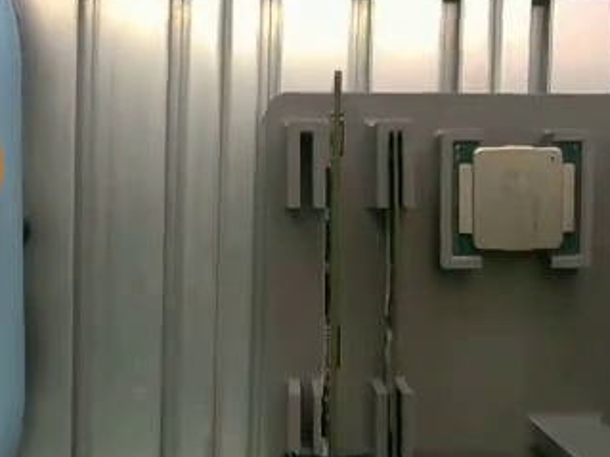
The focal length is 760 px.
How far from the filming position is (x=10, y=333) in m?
0.30

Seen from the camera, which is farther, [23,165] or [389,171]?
[23,165]

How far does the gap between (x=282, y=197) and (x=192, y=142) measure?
4.7cm

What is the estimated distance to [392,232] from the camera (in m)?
0.31

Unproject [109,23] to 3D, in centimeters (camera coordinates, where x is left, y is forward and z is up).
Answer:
(8.5, 32.9, 8.9)

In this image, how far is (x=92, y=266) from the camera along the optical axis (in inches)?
13.08

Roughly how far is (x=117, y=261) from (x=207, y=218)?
44mm

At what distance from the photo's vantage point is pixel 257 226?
33.5cm

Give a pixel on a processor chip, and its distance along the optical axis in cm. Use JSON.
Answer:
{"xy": [515, 197], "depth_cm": 31.6}

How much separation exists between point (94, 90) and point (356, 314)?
0.15m

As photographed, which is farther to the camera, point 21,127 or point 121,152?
point 121,152

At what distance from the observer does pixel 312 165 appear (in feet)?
1.00

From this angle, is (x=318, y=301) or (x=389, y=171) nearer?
(x=389, y=171)

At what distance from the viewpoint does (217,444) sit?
336mm

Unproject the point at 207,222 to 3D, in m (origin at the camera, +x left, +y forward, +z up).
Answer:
(0.043, 0.334, 0.002)

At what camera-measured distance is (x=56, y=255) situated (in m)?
0.33

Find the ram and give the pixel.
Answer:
(339, 293)

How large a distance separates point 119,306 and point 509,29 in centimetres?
21.3

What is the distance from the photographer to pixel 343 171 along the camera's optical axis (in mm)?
327
